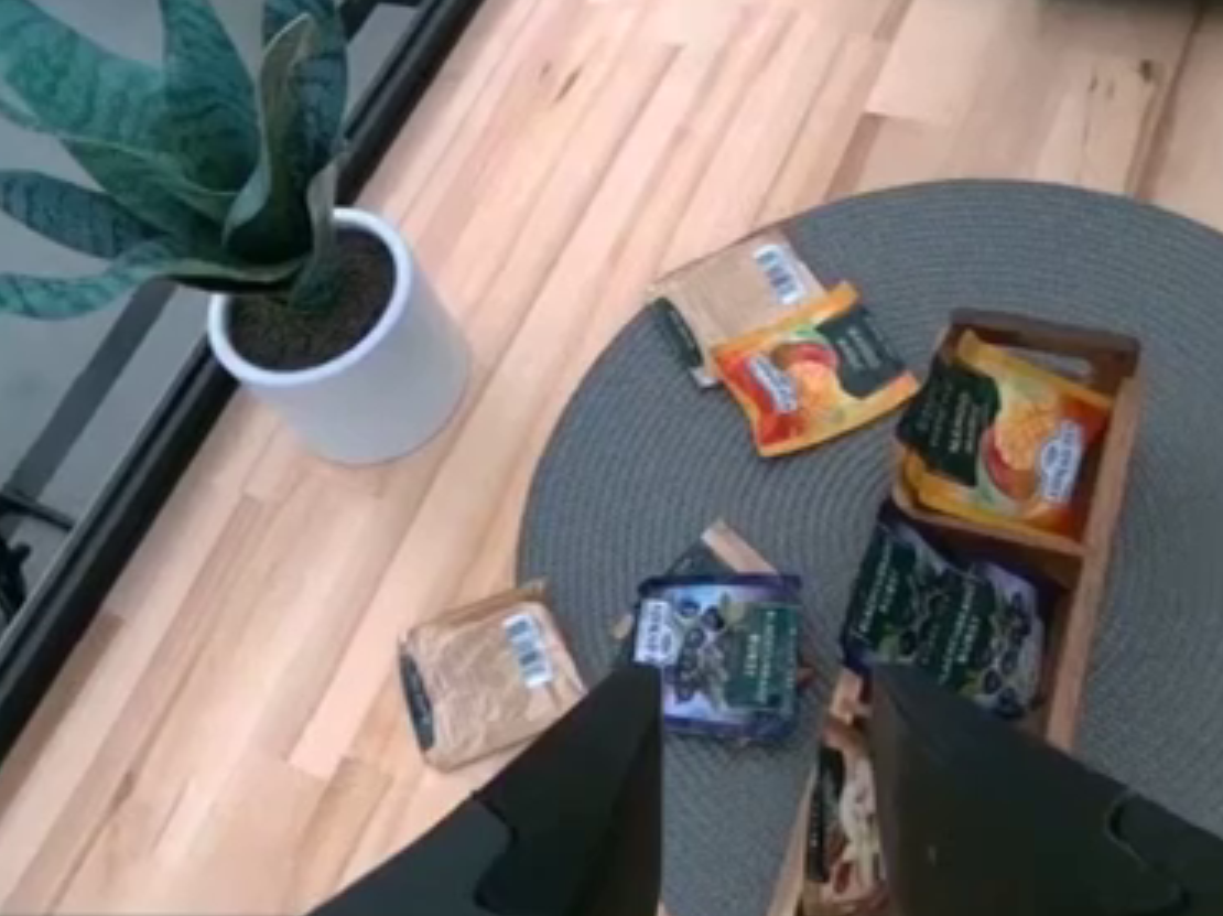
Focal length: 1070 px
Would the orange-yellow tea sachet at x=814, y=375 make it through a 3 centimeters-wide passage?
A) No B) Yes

A

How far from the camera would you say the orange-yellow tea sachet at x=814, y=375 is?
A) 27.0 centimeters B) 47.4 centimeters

B

